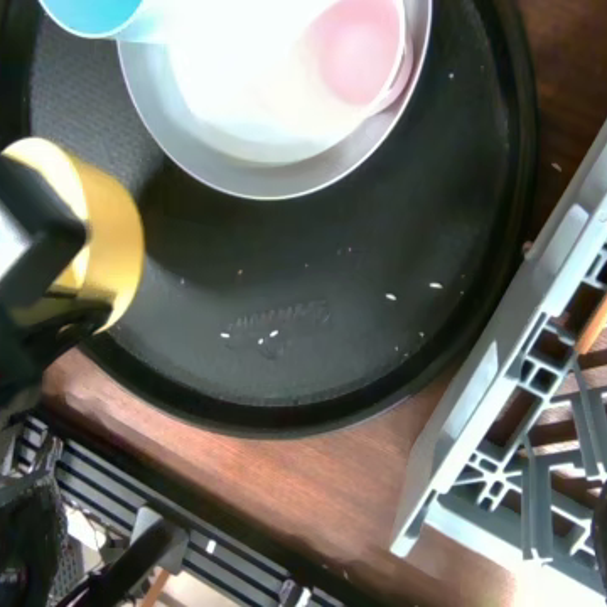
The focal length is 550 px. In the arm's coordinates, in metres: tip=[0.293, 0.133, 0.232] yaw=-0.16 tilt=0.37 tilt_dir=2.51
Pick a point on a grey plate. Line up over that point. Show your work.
Grey plate: pixel (263, 182)
Where the gripper would land: (458, 259)
Error right in the image ≈ -0.117 m
Error up in the image ≈ 0.041 m
Image right, in the arm's axes = (cos(yaw), sin(yaw)) = (cos(-0.16), sin(-0.16)) = (0.987, -0.159)
Image up, in the arm's axes = (-sin(yaw), cos(yaw)) = (0.159, 0.987)
Move = error right × image right + error up × image up = -0.117 × (0.987, -0.159) + 0.041 × (0.159, 0.987) = (-0.109, 0.059) m
New position = tip + move = (0.293, 0.133) + (-0.109, 0.059) = (0.184, 0.192) m
Length of the move = √((-0.109)² + 0.059²) = 0.124 m
Lined up before moving (within 0.02 m)? 0.124 ≥ 0.02, so no
